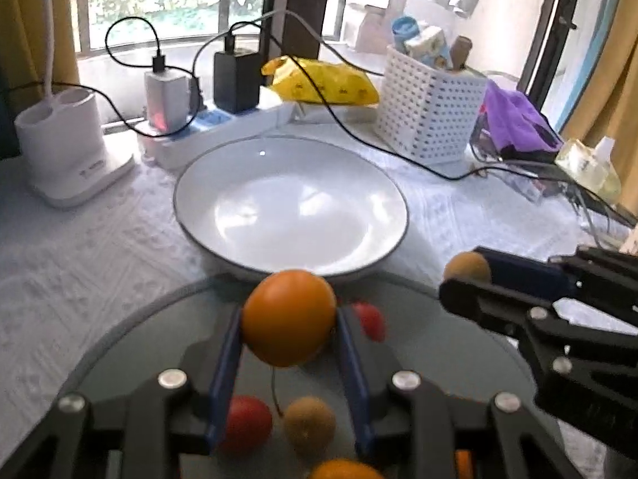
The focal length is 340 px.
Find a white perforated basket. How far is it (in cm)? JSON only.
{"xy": [429, 110], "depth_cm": 31.8}
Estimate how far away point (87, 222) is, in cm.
24.8
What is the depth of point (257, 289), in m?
0.116
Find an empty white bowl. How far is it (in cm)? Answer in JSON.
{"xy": [292, 205], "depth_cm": 28.2}
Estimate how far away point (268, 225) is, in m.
0.262
